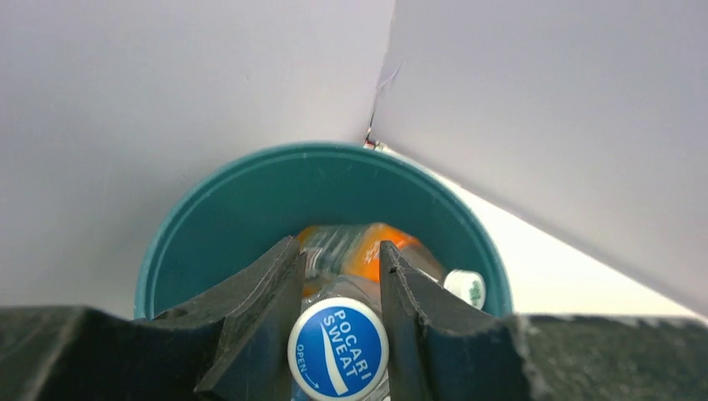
<question>Tell me the distance from the viewpoint to the point at 624,72.</question>
<answer>17.5 inches.</answer>
<question>From the camera's viewpoint, is the point at 525,308 closer in than the point at 240,210?</question>
<answer>Nope.</answer>
<question>i need the depth for the point at 388,119</question>
<answer>27.6 inches.</answer>
<question>How far does the camera sit from the point at 355,40?</question>
<answer>19.8 inches.</answer>
<question>For the point at 700,266 and the point at 407,276, which is farther from the camera?</question>
<answer>The point at 700,266.</answer>
<question>How far does the point at 240,210 sit from the point at 407,276?</question>
<answer>9.2 inches.</answer>
